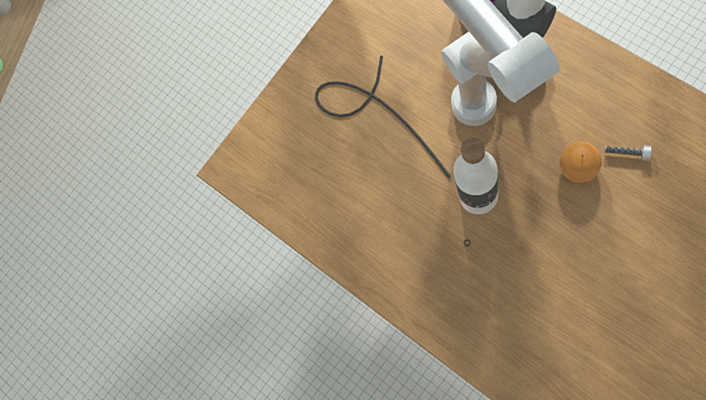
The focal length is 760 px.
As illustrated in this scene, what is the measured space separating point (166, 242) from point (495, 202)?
1.12 meters

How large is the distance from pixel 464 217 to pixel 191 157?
108.6 cm

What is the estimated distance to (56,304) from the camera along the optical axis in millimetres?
2028

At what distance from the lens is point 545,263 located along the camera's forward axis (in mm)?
1133

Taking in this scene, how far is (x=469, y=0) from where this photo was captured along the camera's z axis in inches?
34.79

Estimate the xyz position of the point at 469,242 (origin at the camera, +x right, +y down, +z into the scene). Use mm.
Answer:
(178, 64, 1158)

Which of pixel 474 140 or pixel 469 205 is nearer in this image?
pixel 474 140

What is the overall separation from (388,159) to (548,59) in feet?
1.45

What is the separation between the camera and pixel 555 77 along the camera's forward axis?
1202 mm

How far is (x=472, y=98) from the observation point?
3.719ft

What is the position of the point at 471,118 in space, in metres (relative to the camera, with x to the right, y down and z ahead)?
(0.184, -0.126, 1.178)

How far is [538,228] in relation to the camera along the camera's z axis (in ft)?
3.77

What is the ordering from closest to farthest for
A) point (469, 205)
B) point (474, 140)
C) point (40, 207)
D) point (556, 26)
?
point (474, 140) < point (469, 205) < point (556, 26) < point (40, 207)

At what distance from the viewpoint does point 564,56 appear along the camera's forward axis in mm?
1209

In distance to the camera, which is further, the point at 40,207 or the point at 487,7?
the point at 40,207

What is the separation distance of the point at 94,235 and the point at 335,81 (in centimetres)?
107.6

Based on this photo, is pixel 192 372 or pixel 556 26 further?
pixel 192 372

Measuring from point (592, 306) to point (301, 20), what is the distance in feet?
4.22

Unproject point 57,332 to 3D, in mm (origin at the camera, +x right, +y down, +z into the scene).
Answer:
(-781, 349, 2007)

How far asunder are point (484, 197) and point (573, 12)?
1.06 metres

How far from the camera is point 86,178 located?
2.11 meters

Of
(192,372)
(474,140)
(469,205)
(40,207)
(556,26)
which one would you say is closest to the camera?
(474,140)

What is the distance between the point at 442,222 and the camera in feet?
3.87
